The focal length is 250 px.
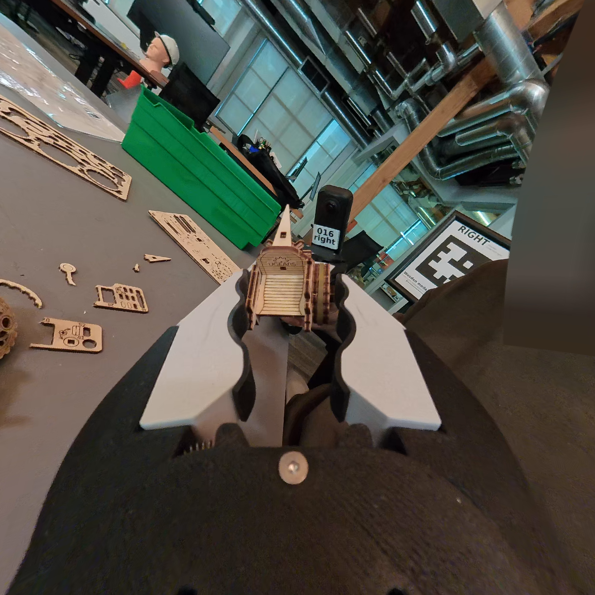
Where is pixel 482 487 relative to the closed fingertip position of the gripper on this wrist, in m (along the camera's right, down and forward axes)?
(0.038, 0.053, -0.102)

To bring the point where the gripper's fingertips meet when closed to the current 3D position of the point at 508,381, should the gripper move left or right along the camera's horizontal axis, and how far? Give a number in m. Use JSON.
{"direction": "right", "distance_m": 0.176}

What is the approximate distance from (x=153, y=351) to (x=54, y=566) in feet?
0.161

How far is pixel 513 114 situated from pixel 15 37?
2.922 m

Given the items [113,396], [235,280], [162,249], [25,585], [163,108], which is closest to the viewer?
[25,585]

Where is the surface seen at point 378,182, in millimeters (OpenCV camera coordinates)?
(856, -1218, 2648)

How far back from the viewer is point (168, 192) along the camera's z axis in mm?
440

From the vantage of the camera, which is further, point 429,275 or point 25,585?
point 429,275

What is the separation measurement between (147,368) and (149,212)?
31.6cm

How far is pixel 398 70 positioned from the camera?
127.30 inches

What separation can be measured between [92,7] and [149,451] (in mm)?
7325

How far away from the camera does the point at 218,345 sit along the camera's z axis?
0.275 ft

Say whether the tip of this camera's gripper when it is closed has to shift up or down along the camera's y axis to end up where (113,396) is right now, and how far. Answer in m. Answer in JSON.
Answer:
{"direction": "down", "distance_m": 0.041}

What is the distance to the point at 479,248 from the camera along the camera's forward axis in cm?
74.9

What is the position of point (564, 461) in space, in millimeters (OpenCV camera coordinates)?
(166, 102, 155)

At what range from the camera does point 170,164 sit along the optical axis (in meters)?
0.437

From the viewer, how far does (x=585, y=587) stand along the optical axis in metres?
0.124

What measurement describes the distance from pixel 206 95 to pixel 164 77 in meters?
0.454

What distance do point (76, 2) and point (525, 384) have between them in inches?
121.50

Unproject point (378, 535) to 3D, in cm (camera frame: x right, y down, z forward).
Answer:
(1.3, 4.0, 4.2)

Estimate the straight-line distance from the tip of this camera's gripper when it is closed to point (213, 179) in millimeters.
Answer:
381

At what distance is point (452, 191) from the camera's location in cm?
373.9

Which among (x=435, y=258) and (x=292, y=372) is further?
(x=435, y=258)

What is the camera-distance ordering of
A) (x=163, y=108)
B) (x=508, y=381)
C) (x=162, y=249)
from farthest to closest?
(x=163, y=108)
(x=162, y=249)
(x=508, y=381)

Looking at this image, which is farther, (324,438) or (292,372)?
(292,372)

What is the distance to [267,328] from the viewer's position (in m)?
0.349

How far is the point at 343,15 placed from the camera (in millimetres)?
3302
